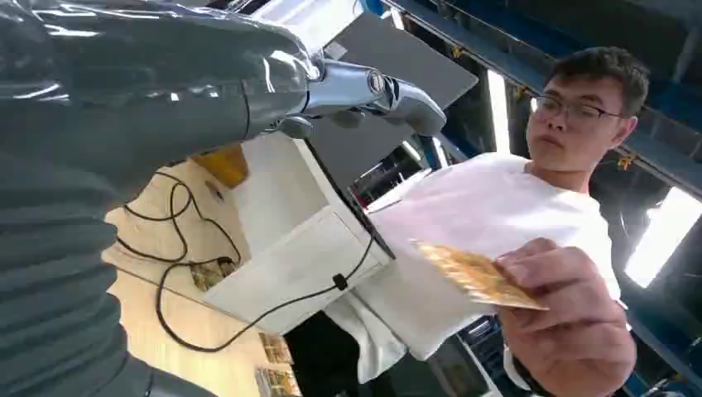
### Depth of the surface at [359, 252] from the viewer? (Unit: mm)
601 mm.

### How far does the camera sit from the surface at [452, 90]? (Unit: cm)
49.9 cm.

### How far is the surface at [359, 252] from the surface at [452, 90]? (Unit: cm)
29.0 cm.

